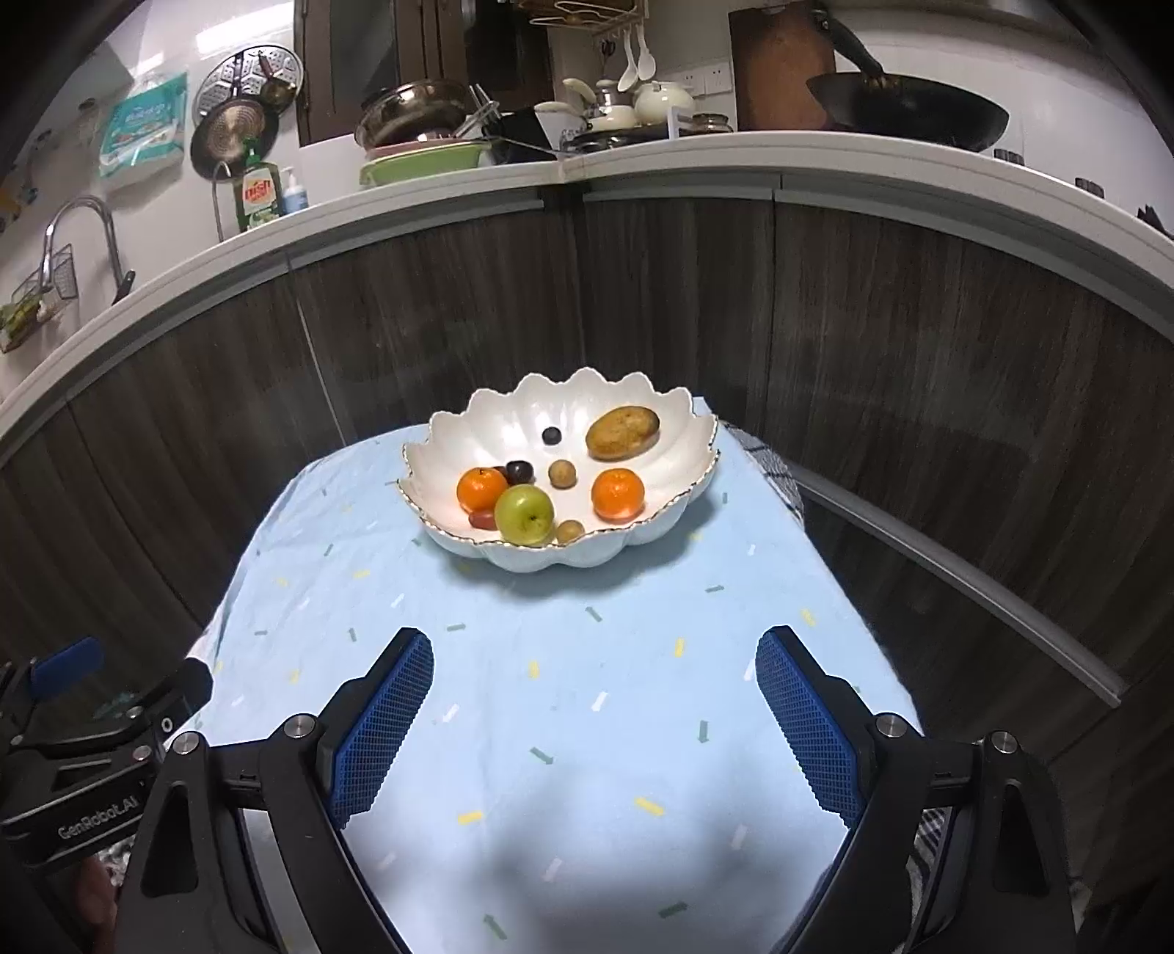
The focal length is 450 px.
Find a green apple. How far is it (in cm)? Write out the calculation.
Location: (523, 511)
Endpoints: (494, 515), (554, 515)
Apparent size = 554 - 494 = 60 px
Physical size ≈ 4.8 cm
Distance = focal length × physical size / apparent size = 450 × 4.8 / 60 = 36.0 cm
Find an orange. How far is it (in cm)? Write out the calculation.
Location: (617, 492)
Endpoints: (591, 494), (644, 494)
Apparent size = 644 - 591 = 53 px
Physical size ≈ 4.4 cm
Distance = focal length × physical size / apparent size = 450 × 4.4 / 53 = 37.4 cm
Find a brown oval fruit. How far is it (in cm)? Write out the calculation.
Location: (625, 432)
Endpoints: (586, 444), (658, 420)
Apparent size = √((658 - 586)² + (444 - 420)²) = 76 px
Physical size ≈ 7.6 cm
Distance = focal length × physical size / apparent size = 450 × 7.6 / 76 = 45.0 cm
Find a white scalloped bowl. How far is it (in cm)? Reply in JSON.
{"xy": [499, 428], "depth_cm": 48.9}
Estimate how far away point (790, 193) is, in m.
0.347
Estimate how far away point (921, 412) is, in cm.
34.8
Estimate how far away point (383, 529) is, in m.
0.414
